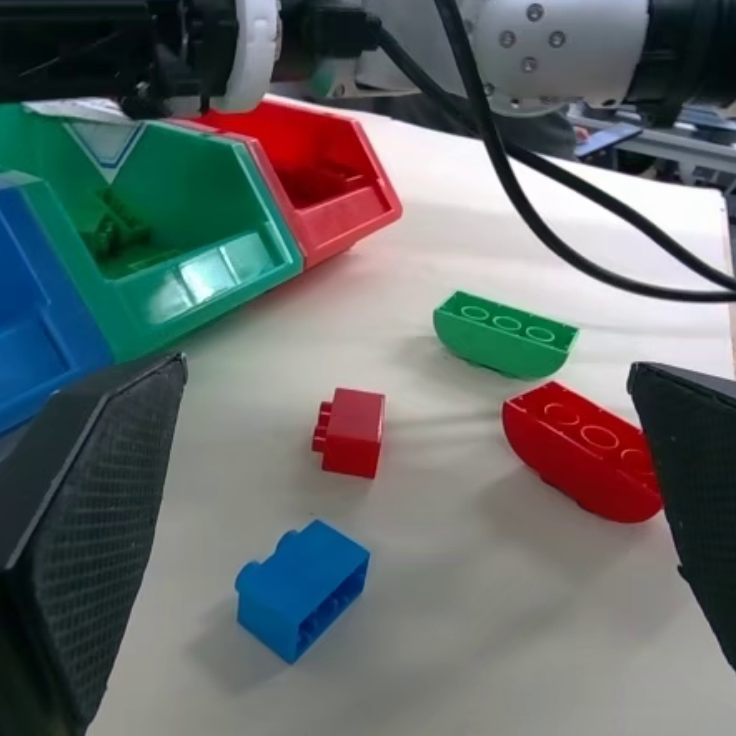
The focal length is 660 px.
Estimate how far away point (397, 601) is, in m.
0.18
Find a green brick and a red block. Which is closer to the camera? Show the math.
Green brick: at (517, 343), depth ~ 29.2 cm
Red block: at (347, 440), depth ~ 22.2 cm
Depths: 22.2 < 29.2
Closer to the camera: red block
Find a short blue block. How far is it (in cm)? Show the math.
Position in the image: (293, 593)
Edge pixels: (251, 634), (344, 536)
Apparent size = sqrt((344 - 251)**2 + (634 - 536)**2) = 135 px
True size ~ 3.4 cm
Distance = focal length * true size / apparent size = 660 * 3.4 / 135 = 16.6 cm
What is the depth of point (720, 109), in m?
0.24
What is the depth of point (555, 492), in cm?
23.3
